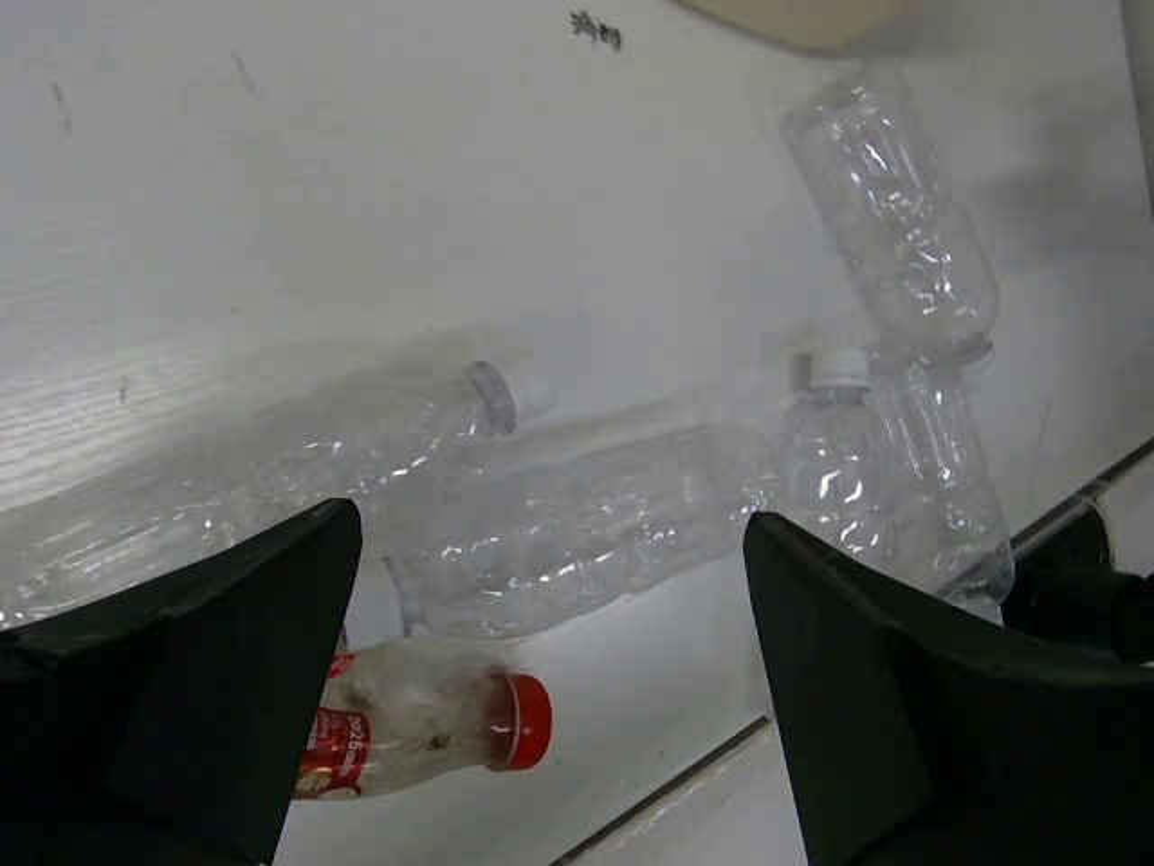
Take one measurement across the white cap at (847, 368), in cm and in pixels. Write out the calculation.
True size ≈ 3.2 cm
Opposite edges: (812, 368), (868, 368)
Size in the image = 868 − 812 = 56 px
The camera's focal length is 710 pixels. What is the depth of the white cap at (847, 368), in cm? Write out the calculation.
Distance from the camera = focal length × true size / size in the image = 710 × 3.2 / 56 = 40.6 cm
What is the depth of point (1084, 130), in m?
0.583
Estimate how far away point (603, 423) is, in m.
0.357
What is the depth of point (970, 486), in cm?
46.8
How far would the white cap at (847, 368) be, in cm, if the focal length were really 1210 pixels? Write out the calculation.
Distance from the camera = focal length × true size / size in the image = 1210 × 3.2 / 56 = 69.1 cm
